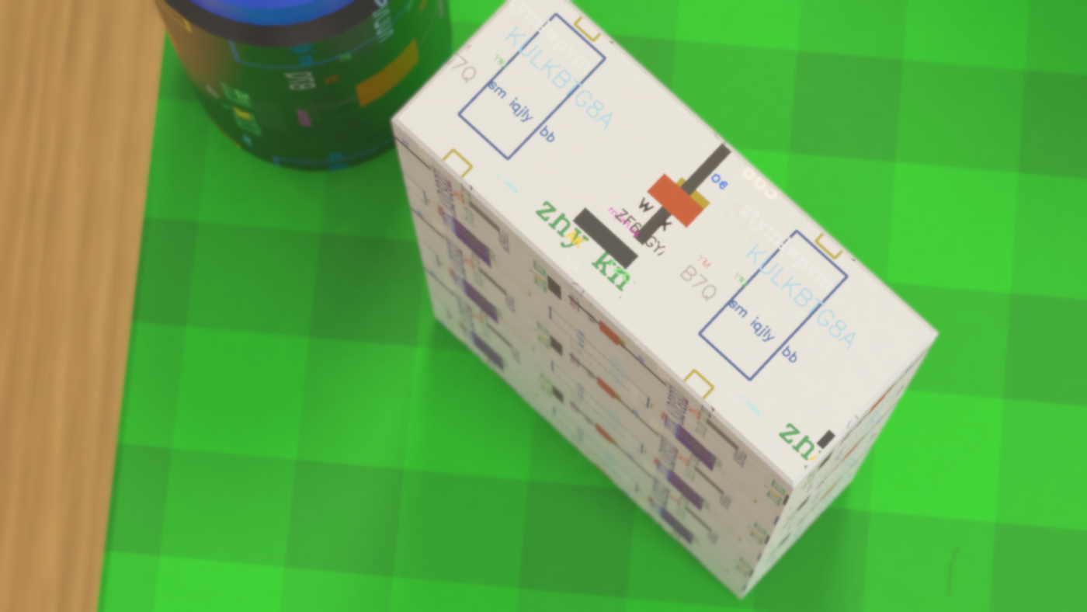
Compute the depth of the spot at pixel column 557, row 359 in camera coordinates. Use inches. -> ~24.8 inches
Please determine whether the spot at pixel column 311, row 596 is closer to the camera than the spot at pixel column 613, row 165. -> no
What's the distance from my viewpoint to the box at column 648, row 286, in inches? -> ~21.5 inches
Less than 20 inches between the lens and the spot at pixel column 686, row 505? -> no
Which one is deeper in the image, the spot at pixel column 592, row 464 or the spot at pixel column 447, row 133? -> the spot at pixel column 592, row 464
How far does the spot at pixel column 569, row 130 lie from the point of view of this shot, in inches? -> ~21.7 inches
Let me check the distance from the box at column 648, row 286 to the spot at pixel column 557, row 359. Use inches. -> ~3.5 inches
how far is it the spot at pixel column 447, row 133 to the spot at pixel column 311, row 596
Use inches. -> ~7.5 inches
